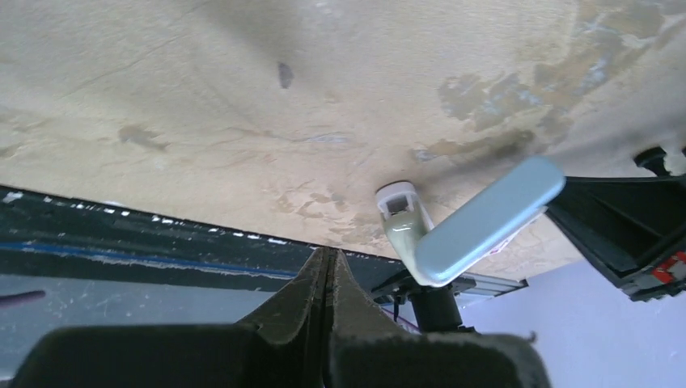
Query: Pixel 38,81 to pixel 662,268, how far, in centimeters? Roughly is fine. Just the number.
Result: 31
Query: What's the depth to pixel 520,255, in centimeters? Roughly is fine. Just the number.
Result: 51
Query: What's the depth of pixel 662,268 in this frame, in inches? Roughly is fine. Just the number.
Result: 7
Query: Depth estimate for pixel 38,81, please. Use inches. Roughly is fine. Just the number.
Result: 5
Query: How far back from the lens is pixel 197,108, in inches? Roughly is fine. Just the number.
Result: 6
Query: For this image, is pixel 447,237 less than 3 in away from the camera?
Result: no
